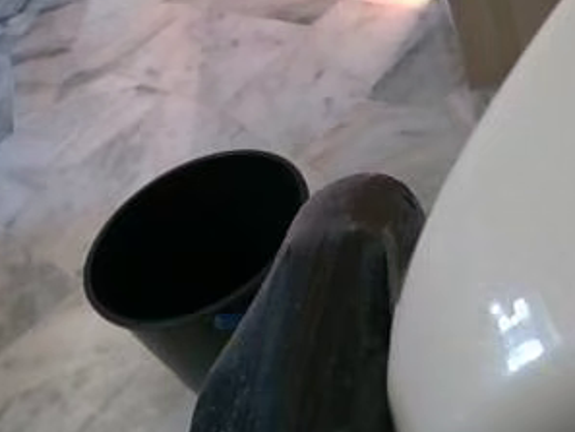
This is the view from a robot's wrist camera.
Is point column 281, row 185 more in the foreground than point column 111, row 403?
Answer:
yep
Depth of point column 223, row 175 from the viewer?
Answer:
1.058 metres
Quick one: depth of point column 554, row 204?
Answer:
0.064 metres
